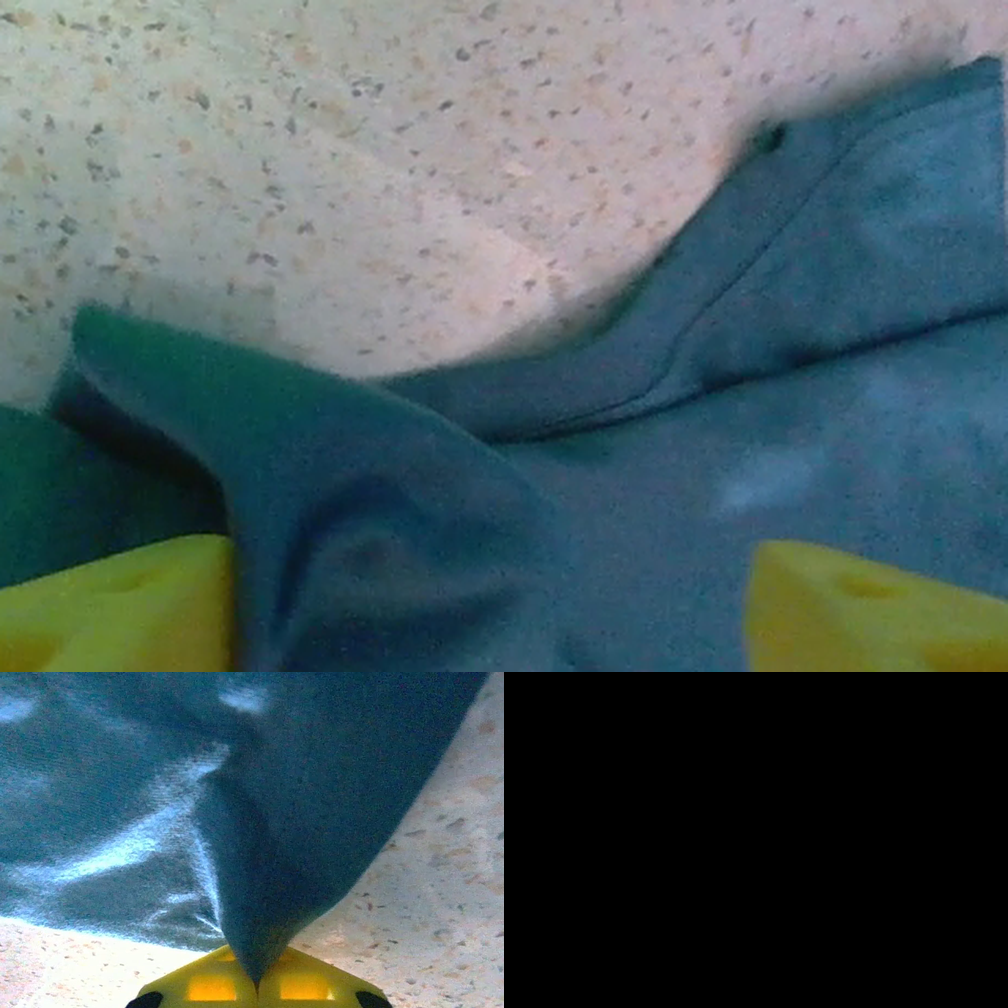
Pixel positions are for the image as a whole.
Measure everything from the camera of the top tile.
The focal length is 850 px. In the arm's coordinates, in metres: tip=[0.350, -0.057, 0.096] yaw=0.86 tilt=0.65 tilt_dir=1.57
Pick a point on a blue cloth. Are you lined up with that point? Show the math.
Blue cloth: at (829, 405)
Where the gripper would land if lowered straight down: (378, 498)
Offset right in the image: about 0.140 m
Offset up in the image: about -0.008 m, after correcting for the viewing angle (in raw pixels, the point is above the landing spot)
Image right, in the arm's axes = (cos(yaw), sin(yaw)) = (cos(0.86), sin(0.86)) = (0.652, 0.758)
Image up, in the arm's axes = (-sin(yaw), cos(yaw)) = (-0.758, 0.652)
Move = offset right * image right + offset up * image up = 0.140 * (0.652, 0.758) + (-0.008) * (-0.758, 0.652) = (0.097, 0.101) m
New position = tip + move = (0.350, -0.057) + (0.097, 0.101) = (0.447, 0.044) m
Distance to move = sqrt(0.097^2 + 0.101^2) = 0.140 m
Lined up (within 0.02 m)? 0.140 >= 0.02, so no
